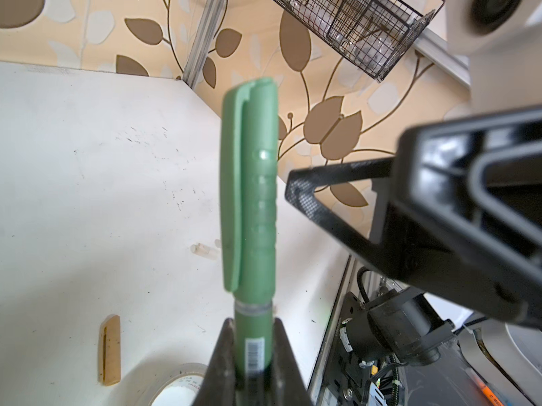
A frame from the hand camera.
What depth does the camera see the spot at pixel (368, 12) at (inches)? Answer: I'd estimate 18.1 in.
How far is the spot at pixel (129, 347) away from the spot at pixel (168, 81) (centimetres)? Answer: approx 65.7 cm
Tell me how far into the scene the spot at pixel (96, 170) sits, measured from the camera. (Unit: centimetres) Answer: Roughly 33.3 cm.
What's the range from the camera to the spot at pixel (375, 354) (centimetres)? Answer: I'd say 35.9 cm.
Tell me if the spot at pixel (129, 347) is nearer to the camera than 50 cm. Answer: yes
